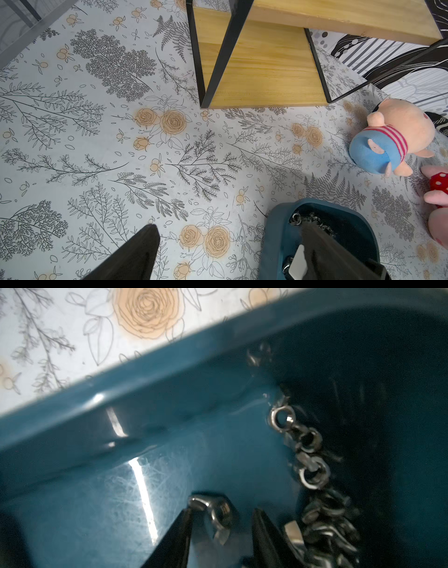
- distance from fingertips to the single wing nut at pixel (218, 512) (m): 0.004
